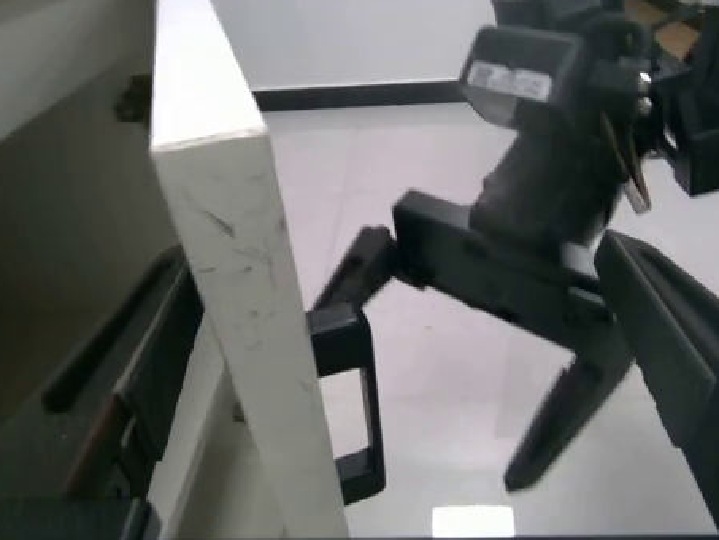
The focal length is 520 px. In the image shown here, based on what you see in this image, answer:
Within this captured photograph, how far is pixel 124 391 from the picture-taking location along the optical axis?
0.080m

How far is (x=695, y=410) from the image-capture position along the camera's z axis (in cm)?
8.3

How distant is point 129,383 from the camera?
8.1cm

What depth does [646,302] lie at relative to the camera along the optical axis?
0.099 metres

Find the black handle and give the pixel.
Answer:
(359,399)

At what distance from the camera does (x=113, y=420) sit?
0.076 m

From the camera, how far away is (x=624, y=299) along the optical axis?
4.26 inches

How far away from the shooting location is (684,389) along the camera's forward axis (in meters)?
0.086

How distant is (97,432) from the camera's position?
0.073 metres
